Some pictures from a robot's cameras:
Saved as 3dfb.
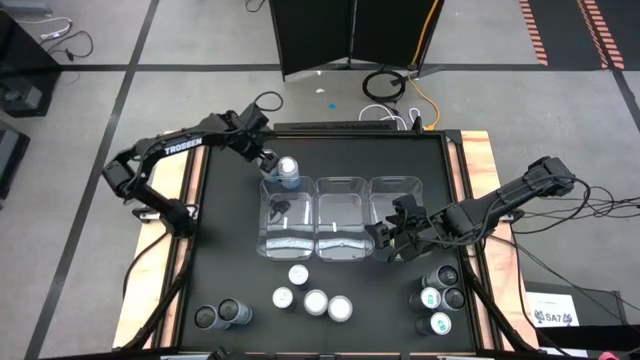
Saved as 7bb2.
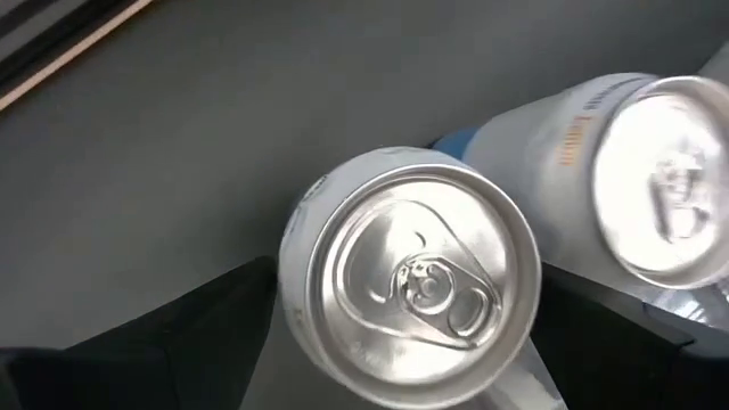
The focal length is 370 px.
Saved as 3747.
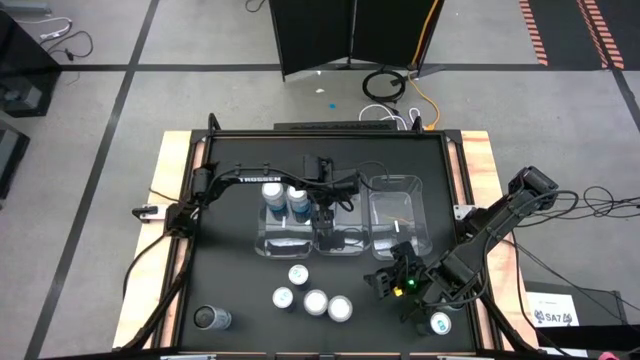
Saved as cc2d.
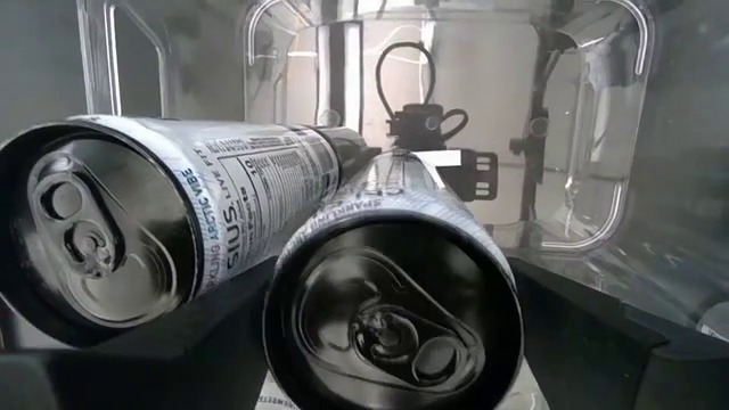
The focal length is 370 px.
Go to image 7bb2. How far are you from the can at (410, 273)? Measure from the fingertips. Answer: approximately 0.028 meters
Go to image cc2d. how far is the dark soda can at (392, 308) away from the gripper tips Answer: approximately 0.035 meters
